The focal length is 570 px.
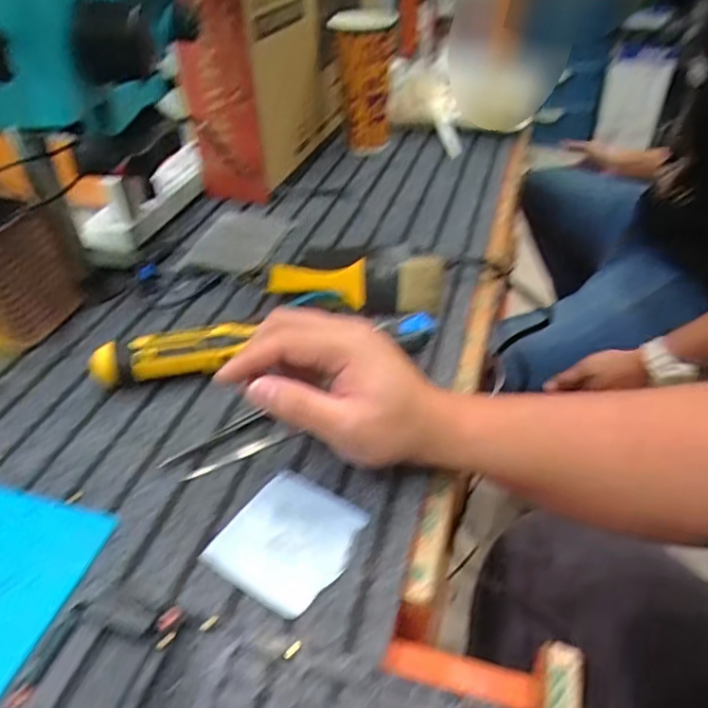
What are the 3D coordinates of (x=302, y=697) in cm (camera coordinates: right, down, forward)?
(-2.6, 17.4, 29.1)

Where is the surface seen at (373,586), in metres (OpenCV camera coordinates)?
(0.011, 0.136, 0.336)

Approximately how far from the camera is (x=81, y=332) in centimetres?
54.1

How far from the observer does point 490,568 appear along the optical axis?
0.578 m

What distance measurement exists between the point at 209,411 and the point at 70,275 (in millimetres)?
243

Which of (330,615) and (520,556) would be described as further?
(520,556)

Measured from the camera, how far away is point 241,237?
2.139ft

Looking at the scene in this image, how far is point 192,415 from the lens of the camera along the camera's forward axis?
0.445m

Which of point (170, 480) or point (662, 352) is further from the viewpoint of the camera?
point (662, 352)

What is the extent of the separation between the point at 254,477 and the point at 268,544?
5.2 centimetres

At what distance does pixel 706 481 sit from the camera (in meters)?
0.360

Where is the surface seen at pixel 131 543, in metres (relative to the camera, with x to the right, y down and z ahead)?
(-0.140, 0.120, 0.362)

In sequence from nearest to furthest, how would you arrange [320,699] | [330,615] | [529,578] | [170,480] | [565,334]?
[320,699] < [330,615] < [170,480] < [529,578] < [565,334]

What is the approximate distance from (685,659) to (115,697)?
1.336ft

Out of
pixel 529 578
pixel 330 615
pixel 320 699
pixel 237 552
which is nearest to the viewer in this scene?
pixel 320 699

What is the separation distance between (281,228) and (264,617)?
0.459 metres

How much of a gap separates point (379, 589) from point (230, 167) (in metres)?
0.530

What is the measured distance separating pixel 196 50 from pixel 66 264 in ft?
0.915

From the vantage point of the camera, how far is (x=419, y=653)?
1.080 feet

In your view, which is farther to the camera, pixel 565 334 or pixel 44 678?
pixel 565 334

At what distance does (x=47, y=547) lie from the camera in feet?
1.178

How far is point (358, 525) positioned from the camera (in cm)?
36.7

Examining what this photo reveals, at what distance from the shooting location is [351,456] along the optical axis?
1.162ft
